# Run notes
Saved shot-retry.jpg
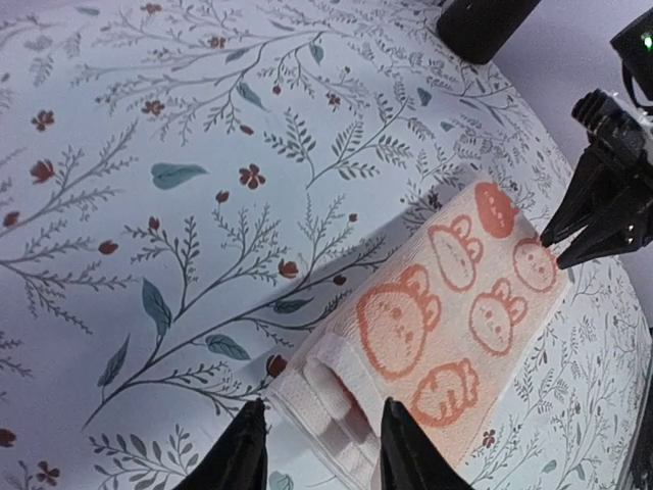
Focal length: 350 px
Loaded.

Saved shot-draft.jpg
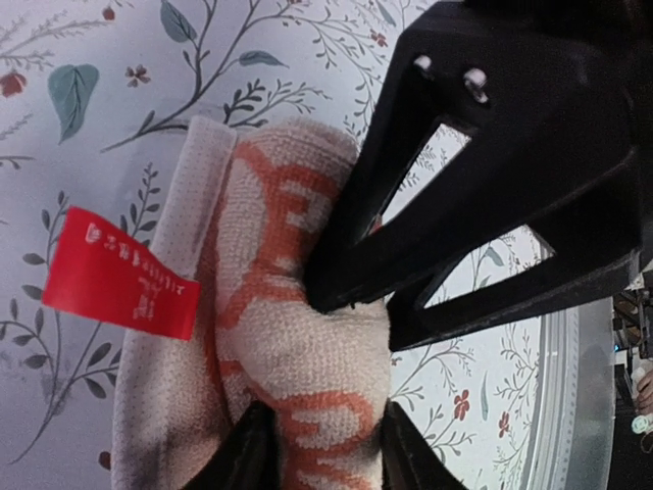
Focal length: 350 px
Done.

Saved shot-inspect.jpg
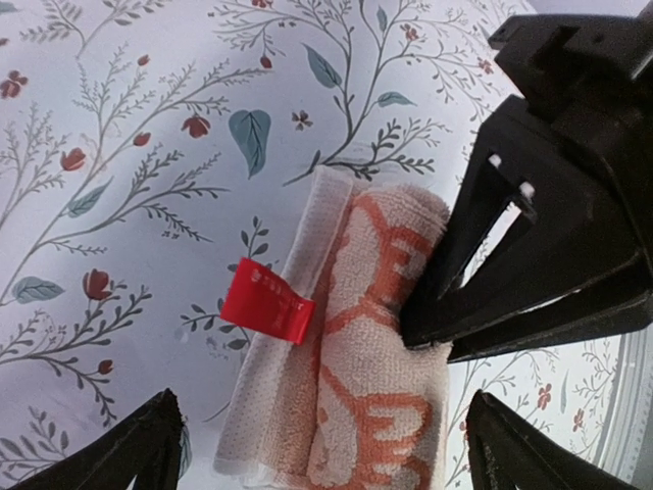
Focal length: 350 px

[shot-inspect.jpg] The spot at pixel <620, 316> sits 2.8 inches from the camera.
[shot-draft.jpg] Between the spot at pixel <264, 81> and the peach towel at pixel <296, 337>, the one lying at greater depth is the spot at pixel <264, 81>.
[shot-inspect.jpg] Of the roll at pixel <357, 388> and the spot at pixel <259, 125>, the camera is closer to the roll at pixel <357, 388>.
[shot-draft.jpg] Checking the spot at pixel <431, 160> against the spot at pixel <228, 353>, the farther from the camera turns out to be the spot at pixel <431, 160>.
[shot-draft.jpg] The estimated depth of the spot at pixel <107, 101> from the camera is 4.0 inches.
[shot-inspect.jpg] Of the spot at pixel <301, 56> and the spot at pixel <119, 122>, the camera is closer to the spot at pixel <119, 122>.
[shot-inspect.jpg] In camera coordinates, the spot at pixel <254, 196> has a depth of 5.6 inches.
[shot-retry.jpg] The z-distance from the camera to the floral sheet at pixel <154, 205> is 6.7 inches.
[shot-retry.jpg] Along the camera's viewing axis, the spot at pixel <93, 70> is 7.3 inches out.
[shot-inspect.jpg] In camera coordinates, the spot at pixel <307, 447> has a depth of 4.2 inches.
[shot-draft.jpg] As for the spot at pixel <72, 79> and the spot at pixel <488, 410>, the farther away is the spot at pixel <488, 410>.
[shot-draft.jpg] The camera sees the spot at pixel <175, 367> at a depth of 3.4 inches.
